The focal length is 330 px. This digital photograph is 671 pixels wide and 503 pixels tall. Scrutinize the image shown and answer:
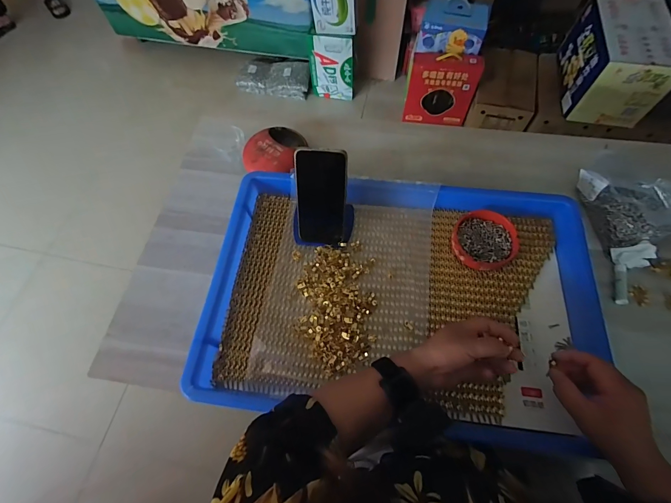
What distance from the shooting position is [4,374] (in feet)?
4.133

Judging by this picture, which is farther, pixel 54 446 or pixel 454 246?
pixel 54 446

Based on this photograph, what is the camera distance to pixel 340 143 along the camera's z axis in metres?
0.677

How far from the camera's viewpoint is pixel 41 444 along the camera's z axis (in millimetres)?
1162

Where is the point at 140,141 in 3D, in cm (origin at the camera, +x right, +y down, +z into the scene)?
(-107.1, -60.4, 182.1)

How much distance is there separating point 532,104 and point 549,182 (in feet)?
3.591

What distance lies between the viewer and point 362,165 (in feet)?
2.207

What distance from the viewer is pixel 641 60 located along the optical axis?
1187 millimetres

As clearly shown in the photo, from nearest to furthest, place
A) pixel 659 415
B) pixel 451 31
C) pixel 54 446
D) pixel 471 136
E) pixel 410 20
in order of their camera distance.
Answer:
pixel 659 415 → pixel 471 136 → pixel 54 446 → pixel 451 31 → pixel 410 20

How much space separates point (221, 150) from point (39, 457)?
128.9 centimetres

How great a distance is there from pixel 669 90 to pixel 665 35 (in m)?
0.190

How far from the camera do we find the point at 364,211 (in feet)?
1.957

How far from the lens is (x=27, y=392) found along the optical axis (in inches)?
48.51

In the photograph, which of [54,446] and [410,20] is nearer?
[54,446]

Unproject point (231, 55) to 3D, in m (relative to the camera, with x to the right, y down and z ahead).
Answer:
(-0.583, -1.108, 1.866)

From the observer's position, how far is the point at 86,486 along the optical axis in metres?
1.096

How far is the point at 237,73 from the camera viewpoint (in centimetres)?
182.6

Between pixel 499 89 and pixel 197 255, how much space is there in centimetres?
155.7

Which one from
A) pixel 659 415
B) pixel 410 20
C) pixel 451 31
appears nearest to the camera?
pixel 659 415

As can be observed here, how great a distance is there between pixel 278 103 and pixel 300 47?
300mm

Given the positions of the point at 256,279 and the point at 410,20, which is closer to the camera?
the point at 256,279

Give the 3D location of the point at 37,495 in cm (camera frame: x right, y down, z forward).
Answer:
(-98.3, 80.4, 109.2)

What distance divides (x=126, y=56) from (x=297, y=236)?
190.6 centimetres
